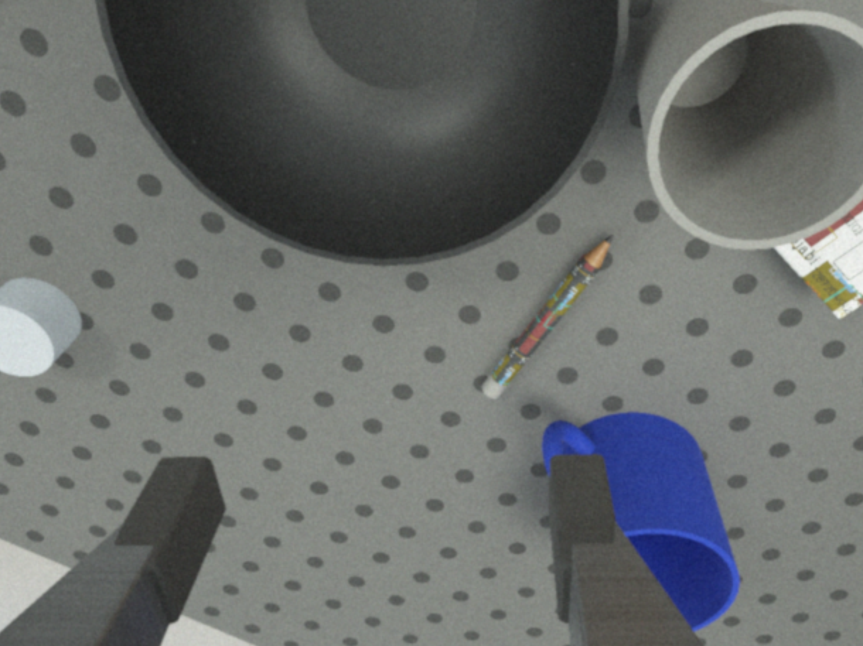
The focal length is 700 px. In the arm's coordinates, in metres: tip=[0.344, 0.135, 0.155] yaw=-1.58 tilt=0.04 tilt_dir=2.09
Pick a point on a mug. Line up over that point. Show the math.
Mug: pixel (662, 502)
Where the gripper would land: (461, 131)
Error right in the image ≈ 0.091 m
Error up in the image ≈ -0.161 m
Image right, in the arm's axes = (cos(yaw), sin(yaw)) = (cos(-1.58), sin(-1.58)) = (-0.009, -1.000)
Image up, in the arm's axes = (-sin(yaw), cos(yaw)) = (1.000, -0.009)
Move = error right × image right + error up × image up = 0.091 × (-0.009, -1.000) + (-0.161) × (1.000, -0.009) = (-0.162, -0.090) m
New position = tip + move = (0.344, 0.135) + (-0.162, -0.090) = (0.182, 0.045) m
Distance to move = √((-0.162)² + (-0.090)²) = 0.185 m
Lined up before moving (within 0.02 m)? 0.185 ≥ 0.02, so no
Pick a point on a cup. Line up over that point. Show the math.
Cup: pixel (761, 116)
Where the gripper would land: (461, 131)
Error right in the image ≈ 0.112 m
Error up in the image ≈ 0.014 m
Image right, in the arm's axes = (cos(yaw), sin(yaw)) = (cos(-1.58), sin(-1.58)) = (-0.009, -1.000)
Image up, in the arm's axes = (-sin(yaw), cos(yaw)) = (1.000, -0.009)
Move = error right × image right + error up × image up = 0.112 × (-0.009, -1.000) + 0.014 × (1.000, -0.009) = (0.013, -0.112) m
New position = tip + move = (0.344, 0.135) + (0.013, -0.112) = (0.357, 0.023) m
Distance to move = √(0.013² + (-0.112)²) = 0.113 m
Lined up before moving (within 0.02 m)? 0.113 ≥ 0.02, so no
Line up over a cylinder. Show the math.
Cylinder: pixel (24, 327)
Where the gripper would land: (461, 131)
Error right in the image ≈ -0.213 m
Error up in the image ≈ -0.091 m
Image right, in the arm's axes = (cos(yaw), sin(yaw)) = (cos(-1.58), sin(-1.58)) = (-0.009, -1.000)
Image up, in the arm's axes = (-sin(yaw), cos(yaw)) = (1.000, -0.009)
Move = error right × image right + error up × image up = -0.213 × (-0.009, -1.000) + (-0.091) × (1.000, -0.009) = (-0.089, 0.214) m
New position = tip + move = (0.344, 0.135) + (-0.089, 0.214) = (0.255, 0.349) m
Distance to move = √((-0.089)² + 0.214²) = 0.232 m
Lined up before moving (within 0.02 m)? 0.232 ≥ 0.02, so no
